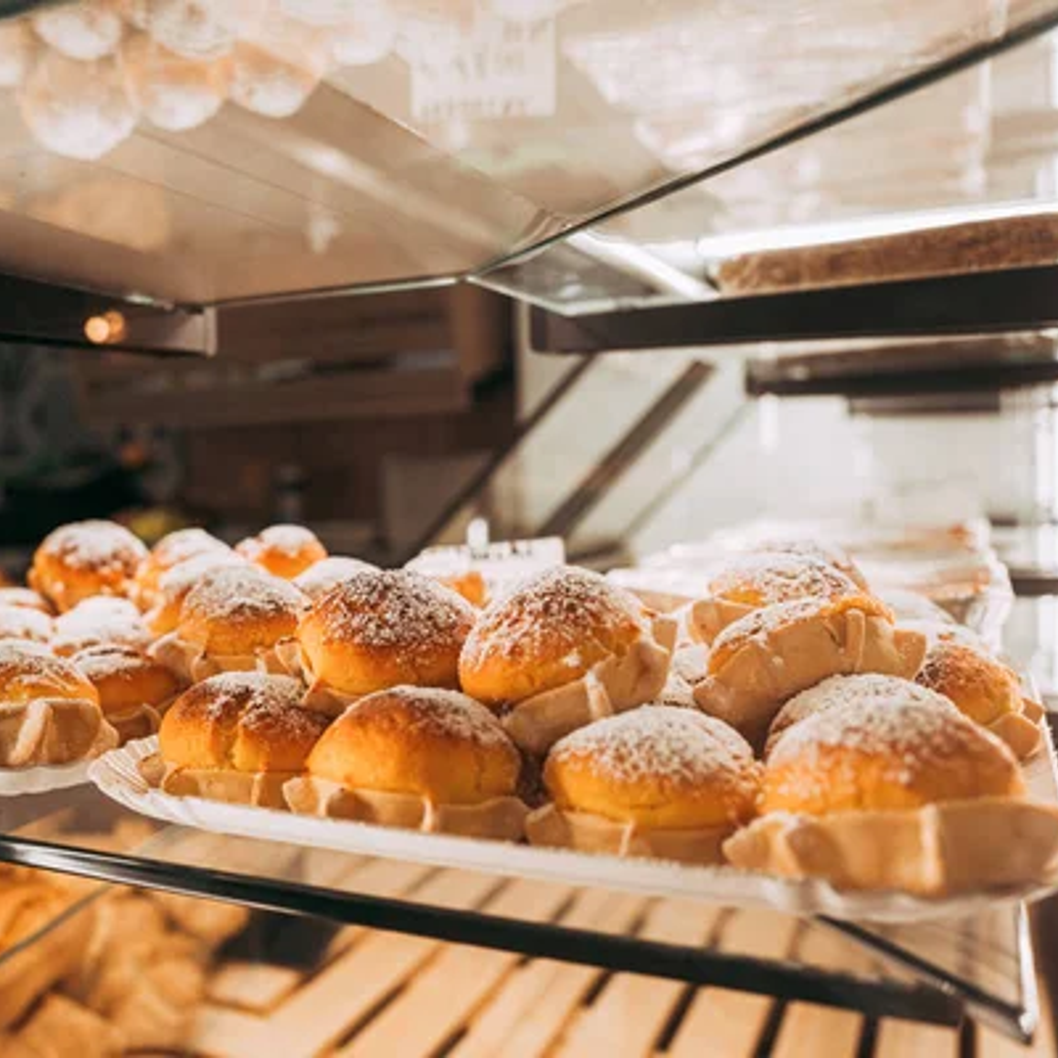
Input: distance the white paper liner at (x=567, y=860) and the golden brown bun at (x=887, y=760)
Output: Approximately 89 millimetres
Input: distance the spot at pixel (x=532, y=866) and the tray of pastries at (x=614, y=733)
Output: Approximately 53 millimetres
Input: distance the sugar-dusted pastry at (x=900, y=805) and the spot at pixel (x=540, y=1)
Output: Approximately 252 millimetres
Input: distance the spot at pixel (x=617, y=823) and the spot at pixel (x=940, y=900)
Output: Approximately 87 millimetres
Input: depth of the tray of pastries at (x=614, y=733)
Output: Approximately 490 millimetres
Input: Camera distance of the spot at pixel (x=540, y=1)?
Output: Approximately 502 millimetres
